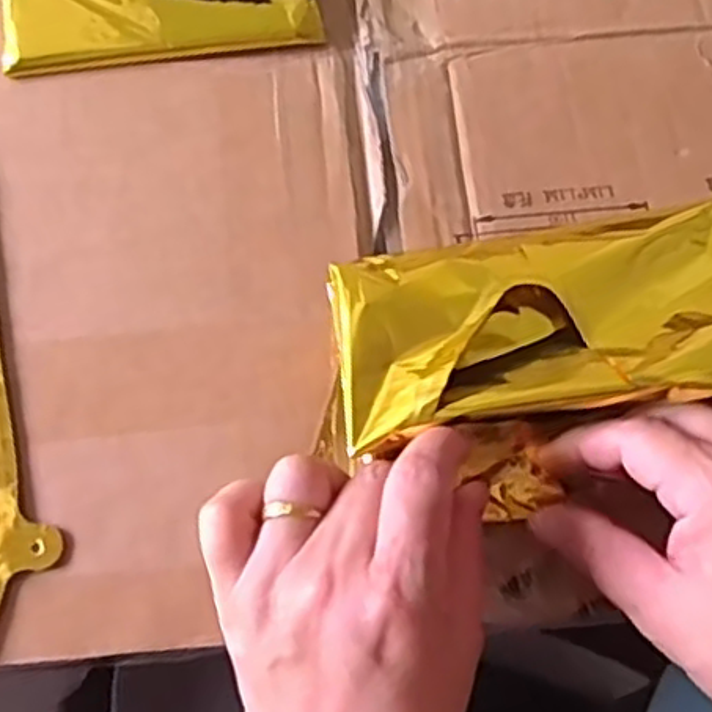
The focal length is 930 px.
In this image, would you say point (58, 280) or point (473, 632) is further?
point (58, 280)

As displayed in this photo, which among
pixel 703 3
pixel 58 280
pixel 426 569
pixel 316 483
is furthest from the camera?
pixel 703 3

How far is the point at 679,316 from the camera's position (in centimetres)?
32.4

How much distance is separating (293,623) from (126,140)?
0.745 ft

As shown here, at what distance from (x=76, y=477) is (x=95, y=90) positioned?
0.565 feet

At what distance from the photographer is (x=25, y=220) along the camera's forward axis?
387mm

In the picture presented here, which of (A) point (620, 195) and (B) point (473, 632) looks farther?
(A) point (620, 195)

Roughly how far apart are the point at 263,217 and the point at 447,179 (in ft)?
0.262

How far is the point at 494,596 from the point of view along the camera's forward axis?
1.126 ft

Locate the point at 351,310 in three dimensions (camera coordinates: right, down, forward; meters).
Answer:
(-0.002, -0.017, 0.342)

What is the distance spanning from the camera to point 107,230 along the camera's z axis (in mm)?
387

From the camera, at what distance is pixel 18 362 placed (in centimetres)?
36.6

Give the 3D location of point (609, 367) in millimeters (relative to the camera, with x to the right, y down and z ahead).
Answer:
(86, 4, 312)

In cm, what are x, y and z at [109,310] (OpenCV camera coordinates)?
(-9.9, -1.8, 37.4)

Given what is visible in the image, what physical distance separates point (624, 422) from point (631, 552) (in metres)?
0.043

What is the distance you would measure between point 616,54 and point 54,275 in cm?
26.4

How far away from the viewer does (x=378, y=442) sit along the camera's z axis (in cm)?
31.2

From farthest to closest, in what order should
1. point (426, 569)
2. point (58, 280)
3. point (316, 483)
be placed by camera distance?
1. point (58, 280)
2. point (316, 483)
3. point (426, 569)

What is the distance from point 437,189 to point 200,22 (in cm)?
13.2

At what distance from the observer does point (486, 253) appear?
0.352m

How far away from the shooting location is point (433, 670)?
277mm

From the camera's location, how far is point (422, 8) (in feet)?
1.395

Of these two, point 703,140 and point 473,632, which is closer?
point 473,632
